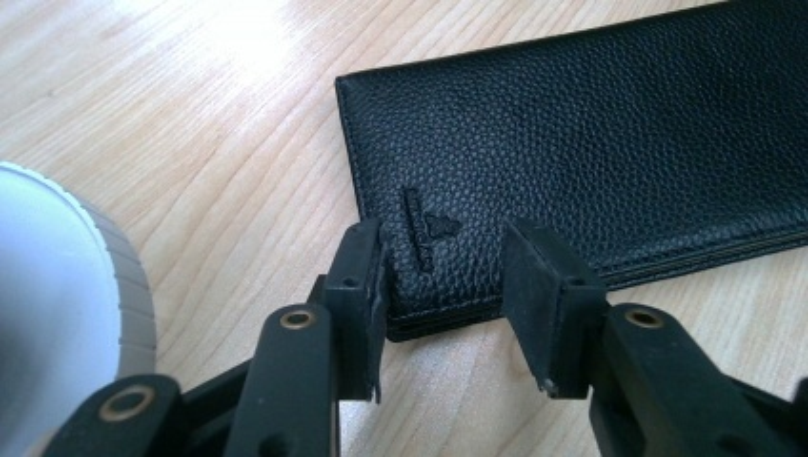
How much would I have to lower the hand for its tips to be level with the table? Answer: 0.018m
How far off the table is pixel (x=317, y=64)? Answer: 0.000m
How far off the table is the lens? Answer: 0.124m
